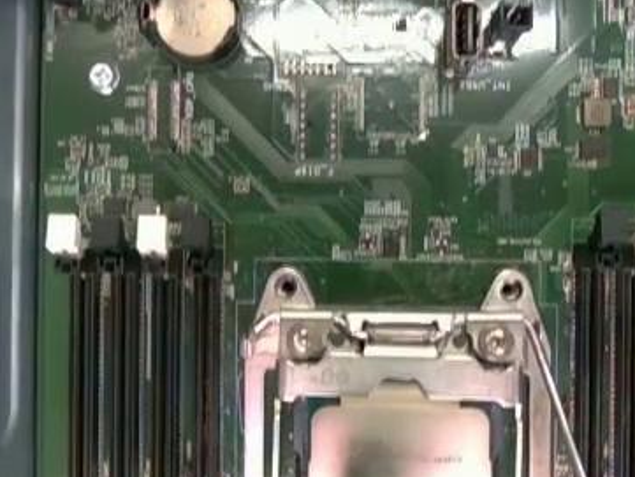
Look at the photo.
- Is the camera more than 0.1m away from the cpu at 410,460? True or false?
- True.
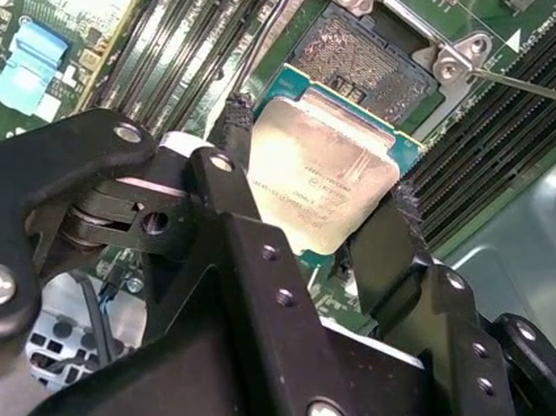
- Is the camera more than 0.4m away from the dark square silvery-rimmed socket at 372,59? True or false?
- False.
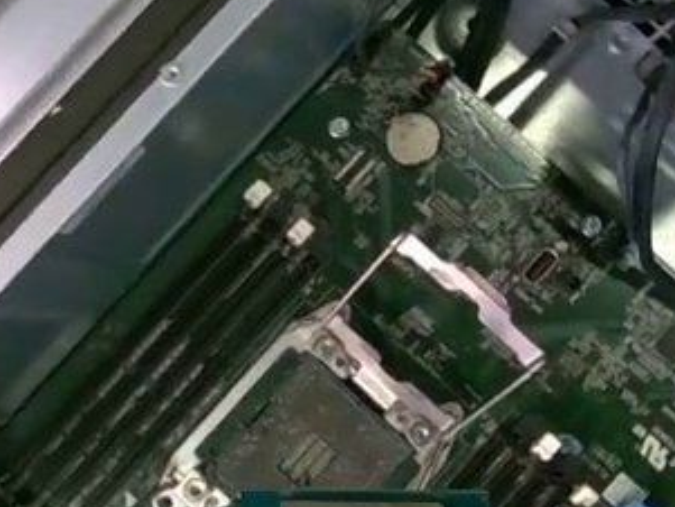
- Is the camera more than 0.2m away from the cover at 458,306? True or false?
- True.
